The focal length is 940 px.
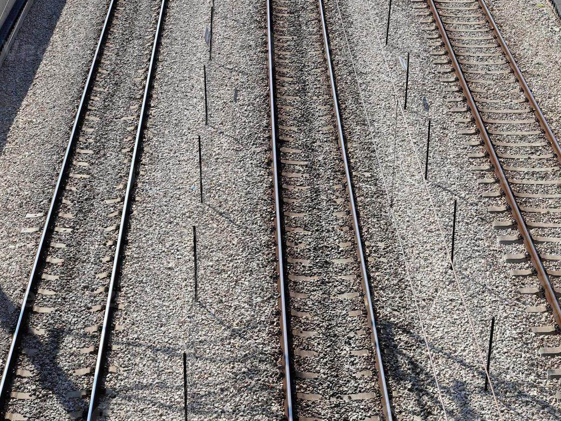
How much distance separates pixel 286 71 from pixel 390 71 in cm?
212

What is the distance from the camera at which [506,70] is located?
19.0 meters

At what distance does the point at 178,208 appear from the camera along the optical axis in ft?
50.1

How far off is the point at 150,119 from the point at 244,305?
5722 mm

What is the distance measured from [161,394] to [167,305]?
1.73 m

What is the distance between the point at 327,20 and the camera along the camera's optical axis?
2100cm

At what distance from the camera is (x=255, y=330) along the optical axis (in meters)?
12.8

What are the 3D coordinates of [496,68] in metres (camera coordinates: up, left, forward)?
(2.93, -4.45, 19.15)

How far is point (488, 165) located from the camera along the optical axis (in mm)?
16159

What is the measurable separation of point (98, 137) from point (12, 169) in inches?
65.5

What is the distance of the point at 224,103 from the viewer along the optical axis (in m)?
18.0

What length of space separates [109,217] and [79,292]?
6.23 ft

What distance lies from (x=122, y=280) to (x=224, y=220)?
2067 mm

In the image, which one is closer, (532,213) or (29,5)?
(532,213)

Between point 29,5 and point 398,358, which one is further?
point 29,5

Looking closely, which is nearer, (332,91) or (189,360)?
(189,360)

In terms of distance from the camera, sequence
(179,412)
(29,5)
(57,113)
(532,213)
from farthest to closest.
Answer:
(29,5) > (57,113) > (532,213) > (179,412)

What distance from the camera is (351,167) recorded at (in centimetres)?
1608

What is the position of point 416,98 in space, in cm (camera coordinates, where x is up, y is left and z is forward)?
(217, -264, 1811)

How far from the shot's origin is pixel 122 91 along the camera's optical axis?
18.6 m

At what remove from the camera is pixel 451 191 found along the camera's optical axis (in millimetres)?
15538

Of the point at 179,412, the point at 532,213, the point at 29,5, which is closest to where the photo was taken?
the point at 179,412

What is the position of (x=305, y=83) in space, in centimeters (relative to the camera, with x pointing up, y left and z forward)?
(255, -51, 1870)
